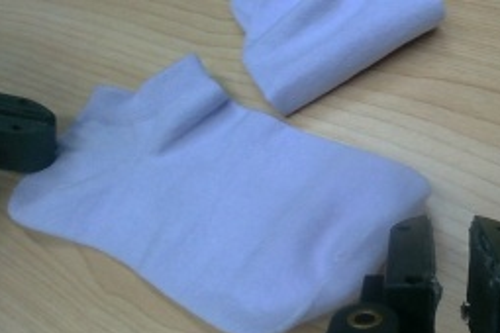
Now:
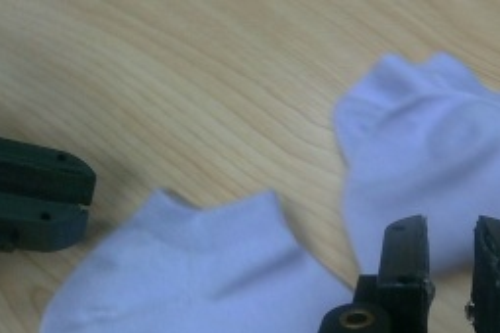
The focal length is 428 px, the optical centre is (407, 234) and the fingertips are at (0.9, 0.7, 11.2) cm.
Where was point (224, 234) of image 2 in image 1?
[159, 98]
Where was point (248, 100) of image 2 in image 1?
[159, 17]
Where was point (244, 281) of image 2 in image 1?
[181, 131]
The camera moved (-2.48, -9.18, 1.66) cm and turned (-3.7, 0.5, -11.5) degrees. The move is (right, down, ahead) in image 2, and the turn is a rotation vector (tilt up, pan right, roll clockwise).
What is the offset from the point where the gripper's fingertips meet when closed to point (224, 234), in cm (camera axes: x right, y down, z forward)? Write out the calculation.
In image 1: (159, 98)
Lens distortion: small
Corrected for the turn = (159, 98) rotated by (3.7, -0.5, 11.5) degrees = (183, 17)
Shift in y = 17 − 234 = -217 px
Pixels from centre = 17 − 234 = -217 px
Depth = (focal length × move down − pixels from centre × move ahead) / shift = (428 × (-9.18) − (-217) × 1.66) / (-217) = (-3929.04 − (-360.22)) / (-217) = -3568.82 / (-217) = 16.4 cm
Right of the camera = (x − centre x) × depth / focal length = (224 − 407) × 16.4 / 428 = -7.0 cm
Down from the camera = (y − centre y) × depth / focal length = (234 − 234) × 16.4 / 428 = 0.0 cm
Offset = (right, down, depth) − fingertips = (-7.0, 0.0, 16.4) − (0.9, 0.7, 11.2) = (-7.9, -0.7, 5.2) cm
Between the fingers? no
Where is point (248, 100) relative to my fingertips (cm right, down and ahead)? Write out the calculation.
In image 1: (159, 17)
Lens distortion: small
Corrected for the turn = (159, 17) rotated by (3.7, -0.5, 11.5) degrees = (197, -68)
Shift in y = -68 − 100 = -168 px
Pixels from centre = -68 − 234 = -302 px
Depth = (focal length × move down − pixels from centre × move ahead) / shift = (428 × (-9.18) − (-302) × 1.66) / (-168) = (-3929.04 − (-501.32)) / (-168) = -3427.72 / (-168) = 20.4 cm
Right of the camera = (x − centre x) × depth / focal length = (248 − 407) × 20.4 / 428 = -7.6 cm
Down from the camera = (y − centre y) × depth / focal length = (100 − 234) × 20.4 / 428 = -6.4 cm
Offset = (right, down, depth) − fingertips = (-7.6, -6.4, 20.4) − (0.9, 0.7, 11.2) = (-8.5, -7.1, 9.2) cm
Between the fingers? no
